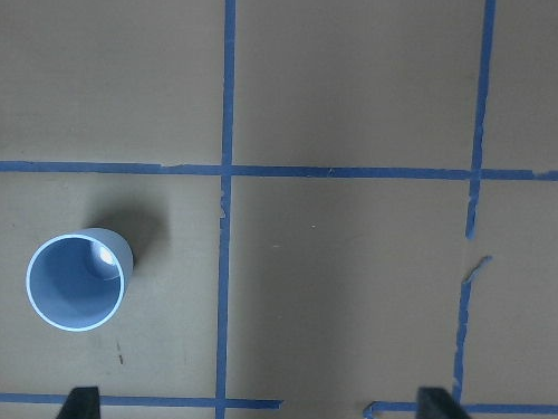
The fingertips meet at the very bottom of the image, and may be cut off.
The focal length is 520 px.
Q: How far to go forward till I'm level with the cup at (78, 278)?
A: ~336 mm
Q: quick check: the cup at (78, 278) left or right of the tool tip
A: left
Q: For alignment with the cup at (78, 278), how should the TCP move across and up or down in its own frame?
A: 146 mm to the left / 43 mm down
